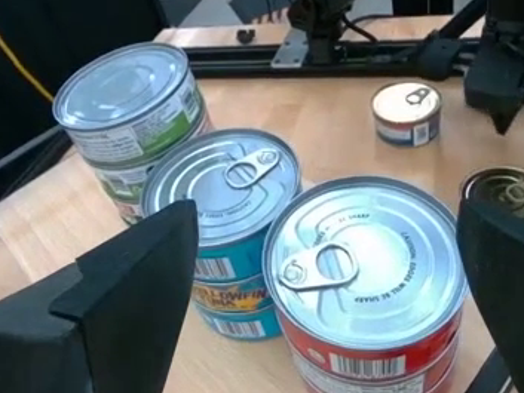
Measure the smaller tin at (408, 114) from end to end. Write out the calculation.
Real size ~ 8.0 cm
Edges: (373, 114), (440, 114)
Apparent size = 440 - 373 = 67 px
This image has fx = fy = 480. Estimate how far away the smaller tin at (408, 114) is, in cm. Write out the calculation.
Depth = focal length * real size / apparent size = 480 * 8.0 / 67 = 57.3 cm
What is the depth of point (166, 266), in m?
0.09
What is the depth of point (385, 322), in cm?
18.5
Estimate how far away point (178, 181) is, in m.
0.27
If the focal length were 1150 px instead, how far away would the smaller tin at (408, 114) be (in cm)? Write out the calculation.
Depth = focal length * real size / apparent size = 1150 * 8.0 / 67 = 137.3 cm
